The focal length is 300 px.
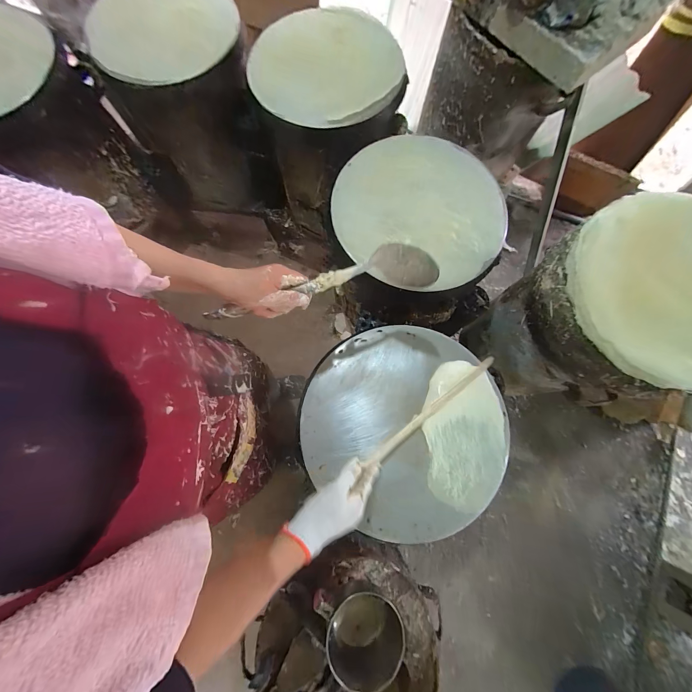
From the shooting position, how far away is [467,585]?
126.0 cm

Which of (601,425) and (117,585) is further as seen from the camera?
(601,425)

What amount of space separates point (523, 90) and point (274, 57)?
639 mm

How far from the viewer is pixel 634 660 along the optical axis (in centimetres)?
120.6

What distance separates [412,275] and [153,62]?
107.6cm

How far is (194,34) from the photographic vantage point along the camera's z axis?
0.792m

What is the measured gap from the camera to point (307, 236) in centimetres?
120.2

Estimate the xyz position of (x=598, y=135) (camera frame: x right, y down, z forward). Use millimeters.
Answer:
(1082, -901, 1271)

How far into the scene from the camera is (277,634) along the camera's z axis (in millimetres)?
610

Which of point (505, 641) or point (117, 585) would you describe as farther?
point (505, 641)

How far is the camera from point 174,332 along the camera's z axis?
1.010 feet

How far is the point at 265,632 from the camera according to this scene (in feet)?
2.021

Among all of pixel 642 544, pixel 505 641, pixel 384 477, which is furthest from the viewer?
pixel 642 544

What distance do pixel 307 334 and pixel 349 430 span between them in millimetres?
825

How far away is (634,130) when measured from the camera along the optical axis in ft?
4.002

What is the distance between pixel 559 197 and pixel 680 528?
5.109 ft

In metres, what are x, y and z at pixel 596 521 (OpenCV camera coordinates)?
(1.111, 0.781, 1.319)

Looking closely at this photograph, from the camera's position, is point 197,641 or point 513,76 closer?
point 197,641

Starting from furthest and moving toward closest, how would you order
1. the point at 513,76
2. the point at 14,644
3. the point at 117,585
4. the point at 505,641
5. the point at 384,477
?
1. the point at 505,641
2. the point at 513,76
3. the point at 384,477
4. the point at 117,585
5. the point at 14,644

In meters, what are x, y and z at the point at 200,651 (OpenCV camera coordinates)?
(-0.148, 0.310, 0.302)

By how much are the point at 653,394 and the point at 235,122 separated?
123.0 centimetres

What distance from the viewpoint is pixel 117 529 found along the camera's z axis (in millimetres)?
195

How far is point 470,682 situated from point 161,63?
245.7 centimetres
